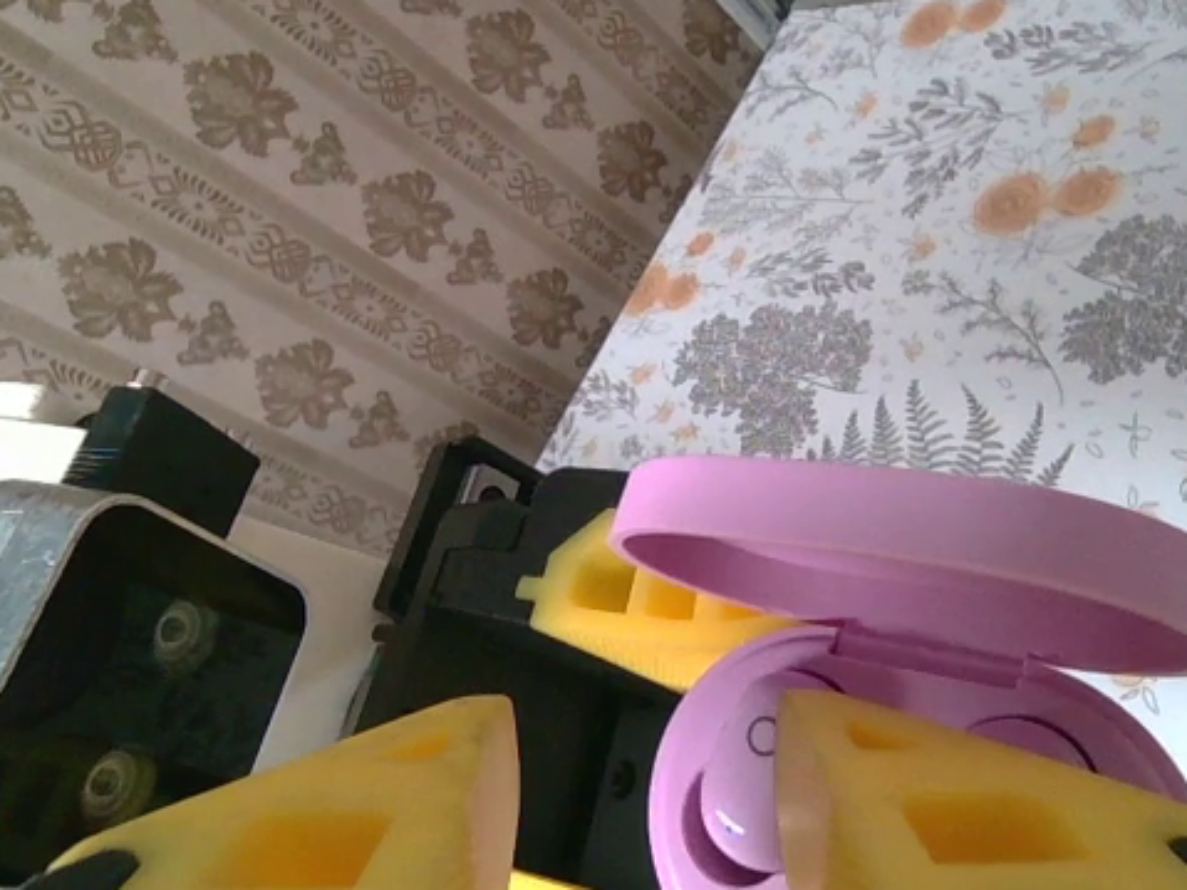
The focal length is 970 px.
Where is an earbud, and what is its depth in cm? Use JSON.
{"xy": [739, 777], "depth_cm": 10.4}
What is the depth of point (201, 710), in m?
0.120
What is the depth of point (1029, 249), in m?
0.504
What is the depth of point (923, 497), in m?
0.078
